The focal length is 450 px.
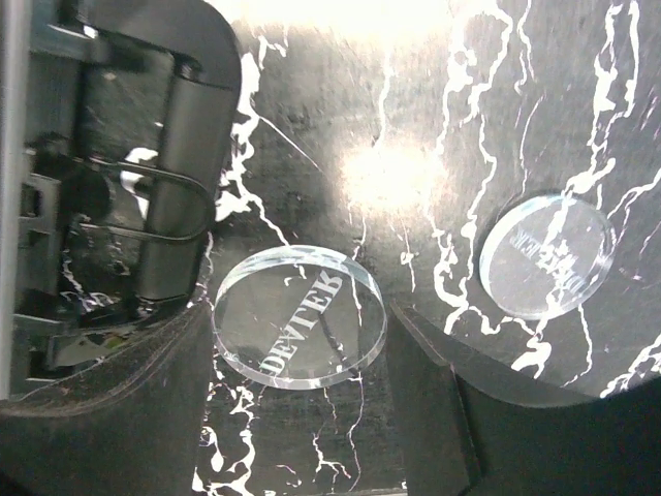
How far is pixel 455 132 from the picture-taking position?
0.20 m

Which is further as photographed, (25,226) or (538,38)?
(538,38)

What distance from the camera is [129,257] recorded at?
19.4 centimetres

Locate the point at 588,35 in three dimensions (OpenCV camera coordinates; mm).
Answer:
(104, -86, 186)

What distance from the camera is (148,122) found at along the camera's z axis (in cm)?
17.3

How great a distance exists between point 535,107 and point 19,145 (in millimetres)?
193

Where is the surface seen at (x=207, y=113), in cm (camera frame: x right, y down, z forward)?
(-4.4, -4.8, 15.7)

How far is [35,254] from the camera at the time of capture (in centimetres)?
14.6

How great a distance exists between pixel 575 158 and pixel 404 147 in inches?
3.17

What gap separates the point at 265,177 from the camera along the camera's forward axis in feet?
0.62

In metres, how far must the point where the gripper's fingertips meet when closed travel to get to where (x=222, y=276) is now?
0.07

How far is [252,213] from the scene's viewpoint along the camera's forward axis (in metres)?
0.20

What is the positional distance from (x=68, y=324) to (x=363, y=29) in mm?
155

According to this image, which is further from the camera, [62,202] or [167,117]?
[167,117]

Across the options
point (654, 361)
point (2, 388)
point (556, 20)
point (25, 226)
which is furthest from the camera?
point (654, 361)

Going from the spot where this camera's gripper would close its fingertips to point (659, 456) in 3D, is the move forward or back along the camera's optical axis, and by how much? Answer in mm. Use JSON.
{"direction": "back", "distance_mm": 117}

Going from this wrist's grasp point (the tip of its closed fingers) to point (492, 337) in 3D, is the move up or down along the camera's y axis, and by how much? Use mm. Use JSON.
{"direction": "down", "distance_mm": 27}

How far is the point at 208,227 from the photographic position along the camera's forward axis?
7.01 inches

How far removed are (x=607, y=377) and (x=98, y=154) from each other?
0.966ft

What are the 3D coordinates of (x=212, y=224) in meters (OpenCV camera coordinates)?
(-0.048, -0.009, 0.179)

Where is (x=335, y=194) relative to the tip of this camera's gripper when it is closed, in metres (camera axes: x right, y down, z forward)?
(0.011, -0.044, 0.049)

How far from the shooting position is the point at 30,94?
0.12 meters

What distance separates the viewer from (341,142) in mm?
189

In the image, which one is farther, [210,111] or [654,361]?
[654,361]

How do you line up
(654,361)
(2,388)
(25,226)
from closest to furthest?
1. (25,226)
2. (2,388)
3. (654,361)

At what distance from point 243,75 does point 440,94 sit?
80 mm

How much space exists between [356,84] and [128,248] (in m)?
0.12
